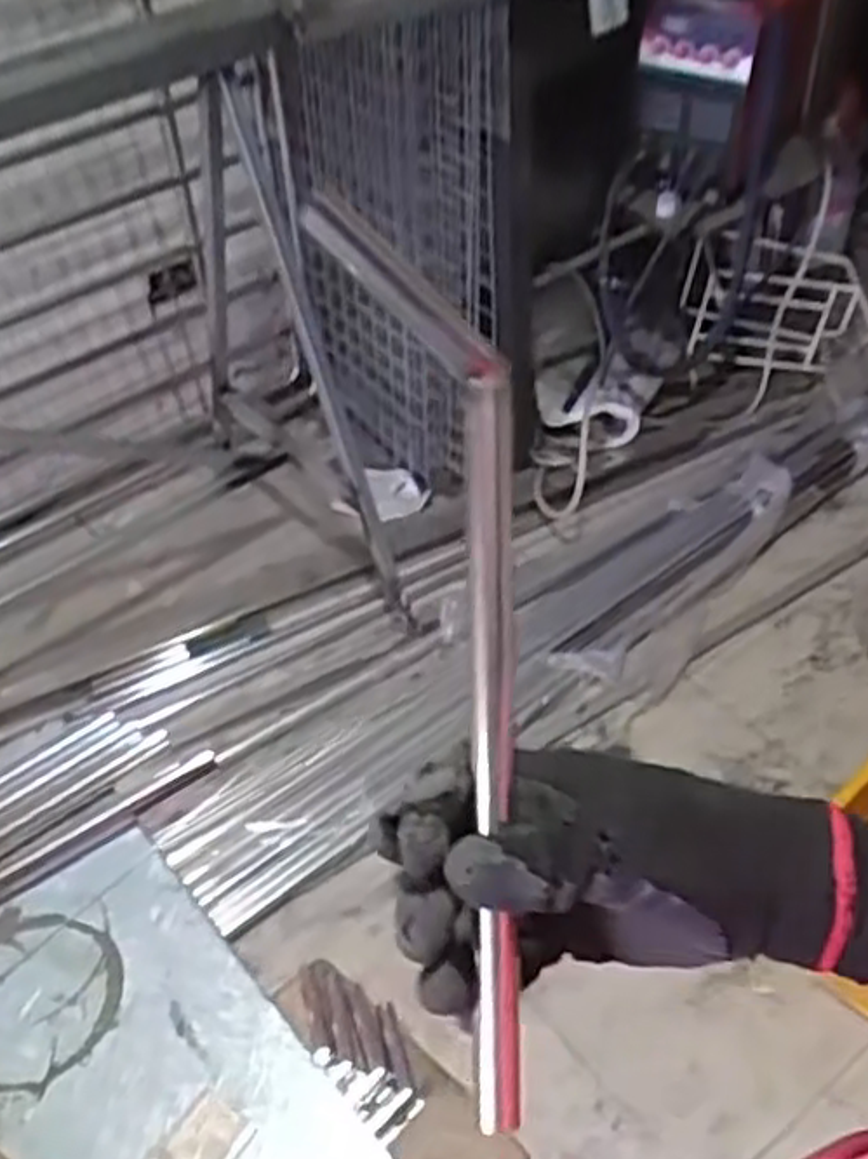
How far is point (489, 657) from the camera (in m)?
0.426
